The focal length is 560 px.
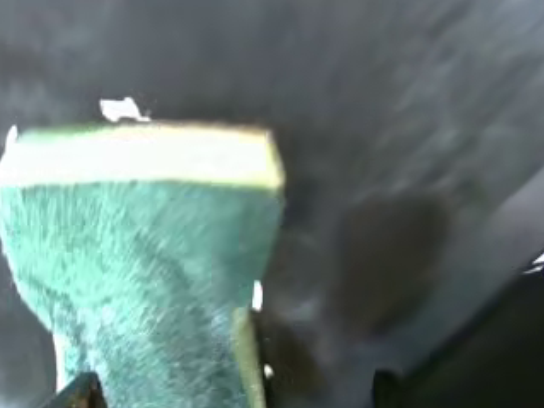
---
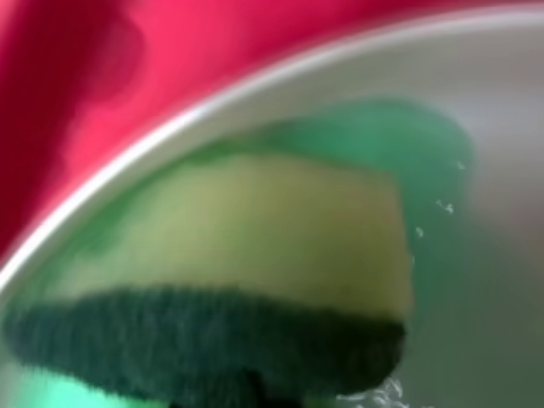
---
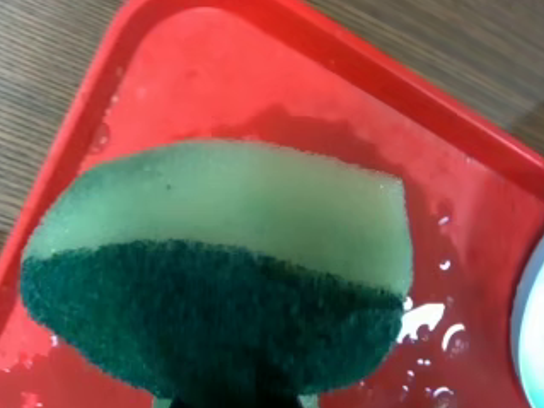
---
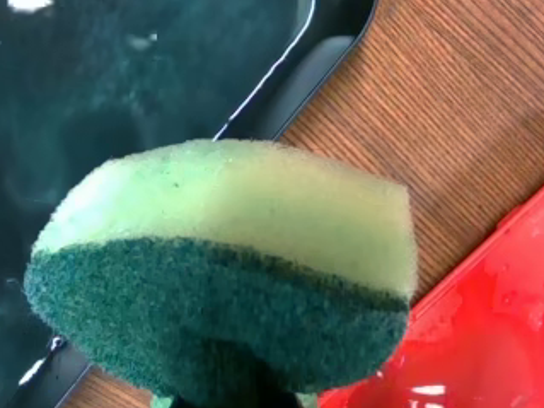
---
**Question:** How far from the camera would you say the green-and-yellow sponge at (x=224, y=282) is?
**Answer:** Roughly 7.4 centimetres.

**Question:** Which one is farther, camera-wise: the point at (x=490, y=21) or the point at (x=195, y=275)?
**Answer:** The point at (x=490, y=21).

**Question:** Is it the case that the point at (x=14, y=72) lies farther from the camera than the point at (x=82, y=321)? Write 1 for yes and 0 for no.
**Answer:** 1

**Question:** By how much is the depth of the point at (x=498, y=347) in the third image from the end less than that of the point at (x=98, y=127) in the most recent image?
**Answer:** 9.4 centimetres.

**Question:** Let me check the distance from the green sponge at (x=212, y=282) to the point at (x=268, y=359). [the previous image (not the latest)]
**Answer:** Roughly 1.4 centimetres.

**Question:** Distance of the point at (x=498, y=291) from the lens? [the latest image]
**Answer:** Roughly 24.1 centimetres.

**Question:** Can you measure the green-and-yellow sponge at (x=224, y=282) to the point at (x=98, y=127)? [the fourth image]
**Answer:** Roughly 14.0 centimetres.

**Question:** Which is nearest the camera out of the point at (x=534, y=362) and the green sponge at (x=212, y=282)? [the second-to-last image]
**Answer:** The green sponge at (x=212, y=282).

